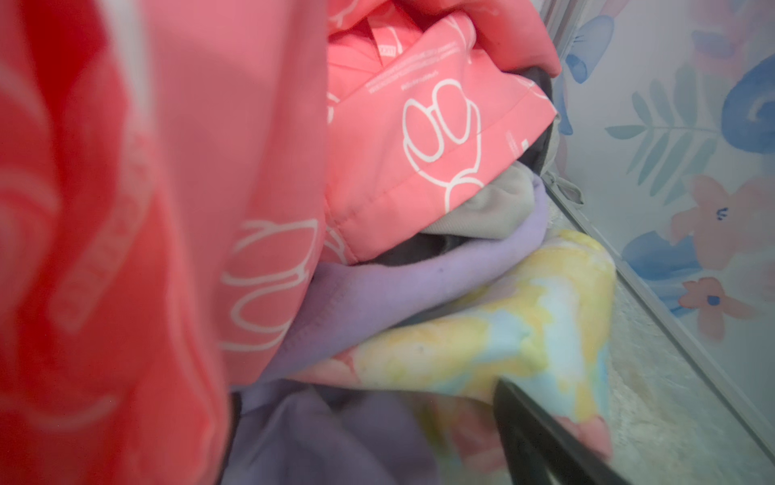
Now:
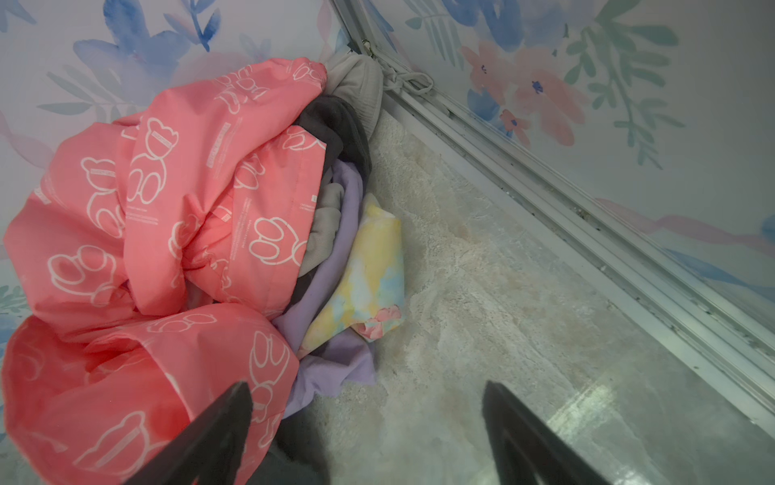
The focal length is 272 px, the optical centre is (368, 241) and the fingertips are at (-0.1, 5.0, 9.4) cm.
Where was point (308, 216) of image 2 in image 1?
[507, 158]
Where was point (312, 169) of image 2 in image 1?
[536, 116]
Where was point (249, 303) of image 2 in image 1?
[328, 191]
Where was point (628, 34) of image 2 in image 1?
out of view
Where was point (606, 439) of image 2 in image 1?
out of view
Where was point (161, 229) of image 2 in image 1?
out of view
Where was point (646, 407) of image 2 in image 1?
out of view
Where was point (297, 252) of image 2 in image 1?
[460, 187]
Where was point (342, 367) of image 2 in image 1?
[378, 467]
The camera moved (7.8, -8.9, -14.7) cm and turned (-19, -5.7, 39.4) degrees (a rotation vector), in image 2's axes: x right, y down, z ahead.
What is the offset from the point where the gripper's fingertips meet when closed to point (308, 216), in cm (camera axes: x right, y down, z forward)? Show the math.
Match in image 1: (507, 158)
Lens distortion: small
With the camera's turn undone = (507, 158) rotated by (19, 5.7, -39.4) degrees = (433, -68)
Shift in y = -68 - 216 = -284 px
Pixels from centre = -68 - 241 = -309 px
Depth = (focal length × move down - pixels from centre × move ahead) / shift = (272 × (-8.9) - (-309) × (-14.7)) / (-284) = (-2420.8 - 4542.3) / (-284) = -6963.1 / (-284) = 24.5 cm
Right of the camera ≈ -5.3 cm
Down from the camera ≈ -2.1 cm
Offset = (right, down, depth) - fingertips = (-5.3, -2.1, 24.5) - (-0.1, 5.0, 9.4) = (-5.2, -7.1, 15.1) cm
Would closing now pinch that exact spot? no
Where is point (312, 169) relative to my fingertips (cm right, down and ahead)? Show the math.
Match in image 1: (536, 116)
Lens distortion: small
With the camera's turn undone = (536, 116) rotated by (19, 5.7, -39.4) degrees = (432, -164)
Shift in y = -164 - 169 = -333 px
Pixels from centre = -164 - 241 = -405 px
Depth = (focal length × move down - pixels from centre × move ahead) / shift = (272 × (-8.9) - (-405) × (-14.7)) / (-333) = (-2420.8 - 5953.5) / (-333) = -8374.3 / (-333) = 25.1 cm
Right of the camera ≈ -5.1 cm
Down from the camera ≈ -6.2 cm
Offset = (right, down, depth) - fingertips = (-5.1, -6.2, 25.1) - (-0.1, 5.0, 9.4) = (-5.0, -11.2, 15.7) cm
Would closing now pinch that exact spot? no
